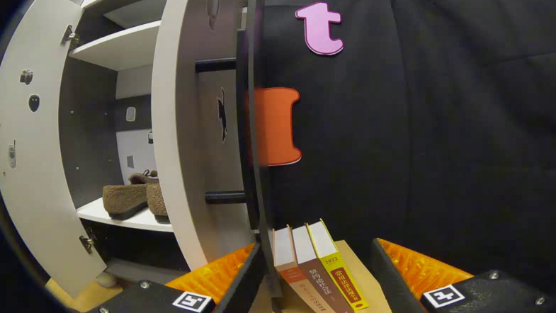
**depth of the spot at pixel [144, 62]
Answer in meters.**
0.577

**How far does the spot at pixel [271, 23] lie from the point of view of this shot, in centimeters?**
64.5

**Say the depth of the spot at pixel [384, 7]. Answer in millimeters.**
673

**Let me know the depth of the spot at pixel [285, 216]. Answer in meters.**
0.727

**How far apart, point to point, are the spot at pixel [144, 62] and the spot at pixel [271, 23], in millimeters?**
453

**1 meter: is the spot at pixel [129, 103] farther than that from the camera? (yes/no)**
no

